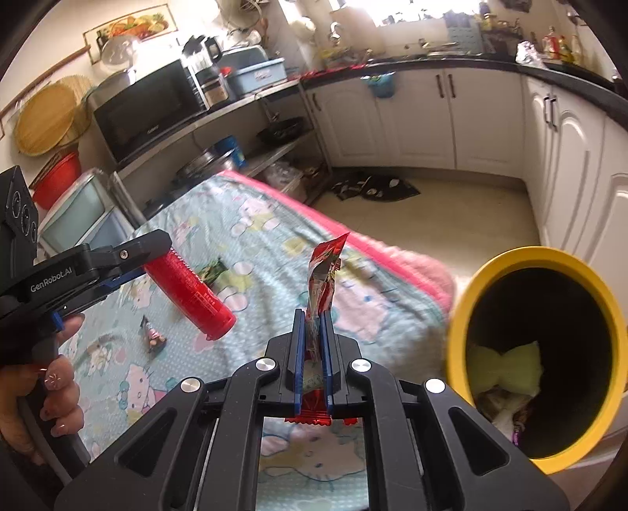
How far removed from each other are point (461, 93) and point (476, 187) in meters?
0.547

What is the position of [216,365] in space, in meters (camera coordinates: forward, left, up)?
(0.206, 0.094, -0.105)

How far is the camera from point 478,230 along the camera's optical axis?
0.911 metres

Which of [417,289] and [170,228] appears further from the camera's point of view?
[170,228]

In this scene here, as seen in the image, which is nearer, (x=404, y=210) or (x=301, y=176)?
(x=404, y=210)

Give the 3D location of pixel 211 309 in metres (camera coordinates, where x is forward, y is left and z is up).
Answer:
(0.163, 0.073, -0.037)

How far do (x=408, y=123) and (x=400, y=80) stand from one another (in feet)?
0.835

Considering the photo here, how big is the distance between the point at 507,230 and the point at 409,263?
101.5 cm

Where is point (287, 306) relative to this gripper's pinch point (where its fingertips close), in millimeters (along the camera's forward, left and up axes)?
(104, 25, -11)

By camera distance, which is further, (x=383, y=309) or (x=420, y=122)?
(x=420, y=122)

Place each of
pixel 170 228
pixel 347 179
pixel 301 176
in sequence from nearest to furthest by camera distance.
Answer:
pixel 170 228, pixel 301 176, pixel 347 179

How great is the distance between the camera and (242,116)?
137.0 centimetres

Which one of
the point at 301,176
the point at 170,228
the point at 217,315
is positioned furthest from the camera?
the point at 301,176

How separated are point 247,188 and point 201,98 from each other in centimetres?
69.1

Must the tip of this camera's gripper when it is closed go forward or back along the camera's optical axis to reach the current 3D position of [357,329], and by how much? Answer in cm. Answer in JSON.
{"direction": "forward", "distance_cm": 6.2}

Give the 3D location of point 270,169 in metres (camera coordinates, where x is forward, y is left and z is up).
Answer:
(1.204, 0.220, 0.471)

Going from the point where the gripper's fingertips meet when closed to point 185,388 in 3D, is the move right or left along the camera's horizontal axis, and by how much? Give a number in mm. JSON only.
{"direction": "left", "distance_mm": 41}

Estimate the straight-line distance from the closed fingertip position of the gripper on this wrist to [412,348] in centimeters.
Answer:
9.1

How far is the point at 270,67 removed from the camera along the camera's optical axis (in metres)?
1.066

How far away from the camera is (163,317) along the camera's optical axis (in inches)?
11.28

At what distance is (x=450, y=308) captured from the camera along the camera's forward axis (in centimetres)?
19.4

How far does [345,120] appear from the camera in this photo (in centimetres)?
128.9

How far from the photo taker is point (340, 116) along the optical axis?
1278 mm

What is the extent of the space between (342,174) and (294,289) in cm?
149.9

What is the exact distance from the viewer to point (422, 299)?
0.188m

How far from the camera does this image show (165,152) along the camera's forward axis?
1057mm

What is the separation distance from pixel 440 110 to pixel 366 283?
1.214 metres
